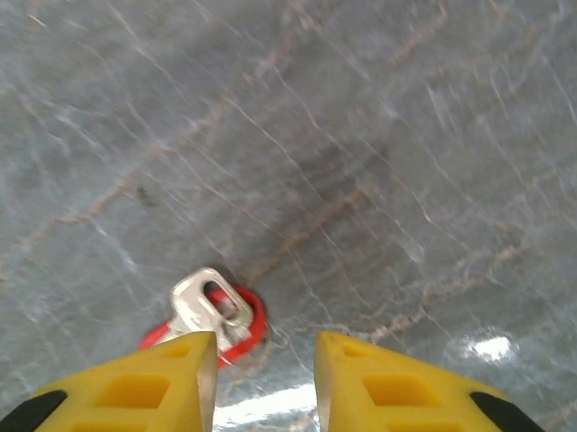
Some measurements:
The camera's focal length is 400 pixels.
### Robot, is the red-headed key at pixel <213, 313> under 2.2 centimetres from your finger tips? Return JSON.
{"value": false}

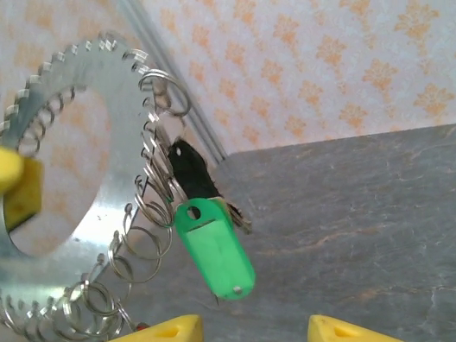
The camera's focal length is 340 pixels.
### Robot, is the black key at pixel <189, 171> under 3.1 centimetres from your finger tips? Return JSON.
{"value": false}

